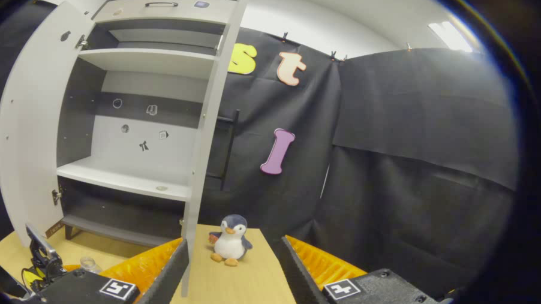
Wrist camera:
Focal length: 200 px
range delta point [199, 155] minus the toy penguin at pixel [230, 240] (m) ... -0.416
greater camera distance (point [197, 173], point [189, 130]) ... point [189, 130]
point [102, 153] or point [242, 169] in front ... point [102, 153]
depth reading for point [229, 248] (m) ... 0.681
